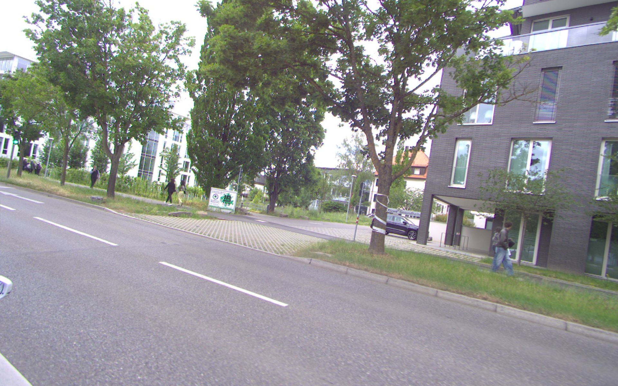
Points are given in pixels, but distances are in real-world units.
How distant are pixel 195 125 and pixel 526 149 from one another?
2037cm

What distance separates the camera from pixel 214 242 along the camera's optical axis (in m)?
9.29

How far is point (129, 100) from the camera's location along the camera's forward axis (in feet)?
62.8

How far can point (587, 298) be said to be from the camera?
25.6 ft

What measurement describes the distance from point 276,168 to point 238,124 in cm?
869

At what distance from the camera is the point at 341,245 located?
10.6 m

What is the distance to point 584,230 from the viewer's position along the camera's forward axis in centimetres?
1434

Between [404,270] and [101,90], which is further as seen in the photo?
[101,90]

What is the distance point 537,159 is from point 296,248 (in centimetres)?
1813

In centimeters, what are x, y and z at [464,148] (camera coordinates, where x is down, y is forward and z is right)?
(-290, 1815, 882)

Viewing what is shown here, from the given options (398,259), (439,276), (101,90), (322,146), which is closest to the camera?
(439,276)

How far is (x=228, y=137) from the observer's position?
21632 mm

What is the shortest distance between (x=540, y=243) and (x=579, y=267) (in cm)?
223

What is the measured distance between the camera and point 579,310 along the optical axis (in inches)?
240

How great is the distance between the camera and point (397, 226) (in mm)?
23385

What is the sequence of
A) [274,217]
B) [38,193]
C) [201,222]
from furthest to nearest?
[274,217] > [38,193] > [201,222]

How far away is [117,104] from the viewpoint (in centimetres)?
1873

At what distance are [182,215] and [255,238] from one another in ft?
17.1

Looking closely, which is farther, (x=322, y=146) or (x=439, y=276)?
(x=322, y=146)

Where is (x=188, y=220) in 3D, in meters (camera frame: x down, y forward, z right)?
(0.82, 14.16, -5.42)

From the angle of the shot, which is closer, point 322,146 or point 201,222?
point 201,222

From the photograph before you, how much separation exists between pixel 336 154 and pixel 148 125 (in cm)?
4251

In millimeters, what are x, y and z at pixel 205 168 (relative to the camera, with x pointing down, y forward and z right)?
(-2258, 22357, -7407)
